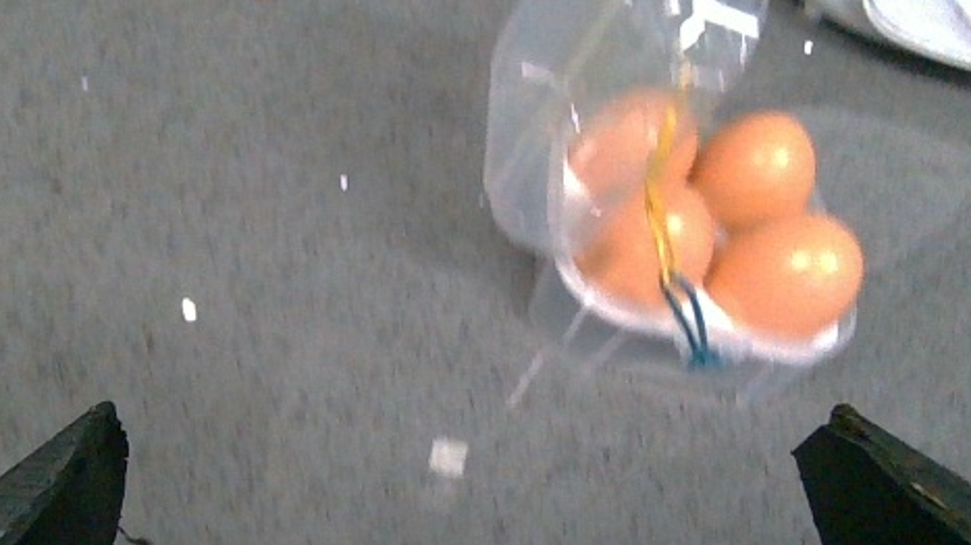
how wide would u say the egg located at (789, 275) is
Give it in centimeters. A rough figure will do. Around 4 centimeters.
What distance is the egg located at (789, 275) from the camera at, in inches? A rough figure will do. Around 10 inches.
